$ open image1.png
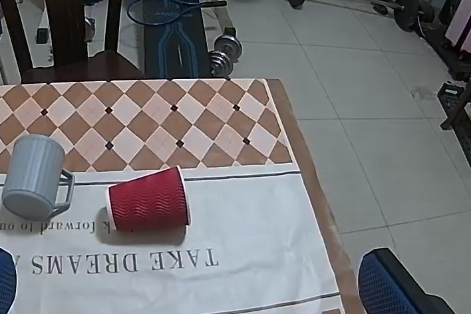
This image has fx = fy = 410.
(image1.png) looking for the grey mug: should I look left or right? left
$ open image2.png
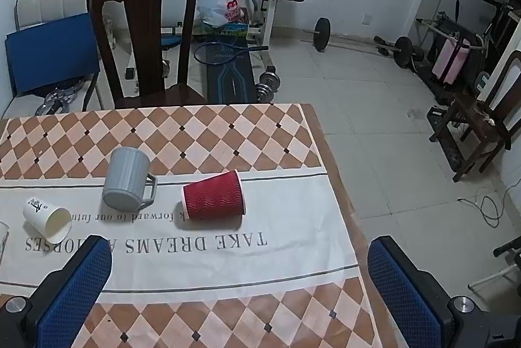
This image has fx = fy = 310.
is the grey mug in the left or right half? left
